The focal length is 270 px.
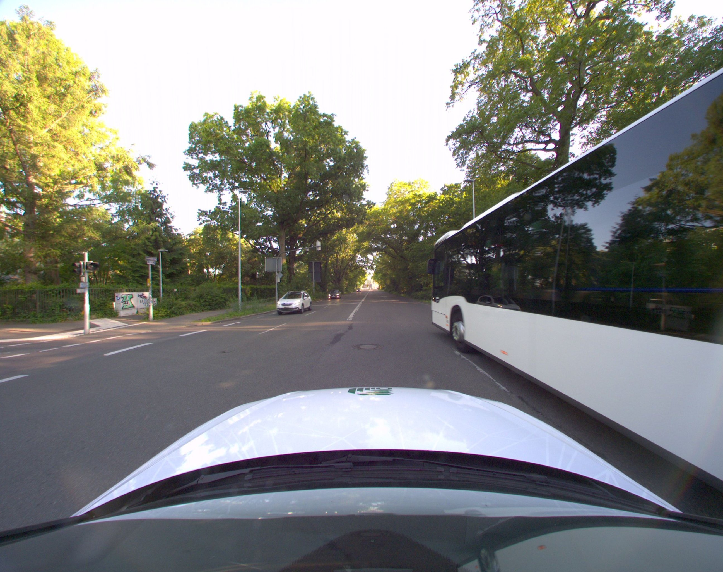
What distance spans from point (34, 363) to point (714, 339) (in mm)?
11256

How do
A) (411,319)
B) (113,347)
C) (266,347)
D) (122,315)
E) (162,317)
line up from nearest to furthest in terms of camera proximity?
(266,347), (113,347), (411,319), (162,317), (122,315)

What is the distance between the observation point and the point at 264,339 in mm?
8494

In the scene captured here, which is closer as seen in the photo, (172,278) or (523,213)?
(523,213)

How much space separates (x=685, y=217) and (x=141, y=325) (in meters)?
18.8

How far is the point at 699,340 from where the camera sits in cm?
170

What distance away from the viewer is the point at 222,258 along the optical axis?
44959mm

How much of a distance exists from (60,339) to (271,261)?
49.7 ft

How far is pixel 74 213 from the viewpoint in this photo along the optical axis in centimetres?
1704

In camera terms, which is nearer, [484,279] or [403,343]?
[484,279]

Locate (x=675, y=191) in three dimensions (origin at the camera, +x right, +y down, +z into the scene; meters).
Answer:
(3.81, -1.13, 3.33)

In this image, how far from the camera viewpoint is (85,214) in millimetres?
17314

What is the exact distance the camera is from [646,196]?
3.55 meters

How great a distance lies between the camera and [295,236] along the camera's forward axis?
33177mm

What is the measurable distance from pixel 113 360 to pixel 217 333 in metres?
3.70

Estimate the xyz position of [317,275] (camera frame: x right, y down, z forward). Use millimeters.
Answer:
(-7685, -1393, 42153)

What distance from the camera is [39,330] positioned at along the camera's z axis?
41.4 ft

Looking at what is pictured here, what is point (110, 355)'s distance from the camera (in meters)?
7.08

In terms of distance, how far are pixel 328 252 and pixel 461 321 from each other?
160 feet

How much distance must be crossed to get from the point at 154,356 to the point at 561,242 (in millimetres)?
9939

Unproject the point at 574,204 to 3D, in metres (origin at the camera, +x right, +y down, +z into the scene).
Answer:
(2.16, -0.82, 2.81)

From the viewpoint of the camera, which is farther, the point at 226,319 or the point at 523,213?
the point at 226,319

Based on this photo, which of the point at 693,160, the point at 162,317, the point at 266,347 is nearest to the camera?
the point at 693,160
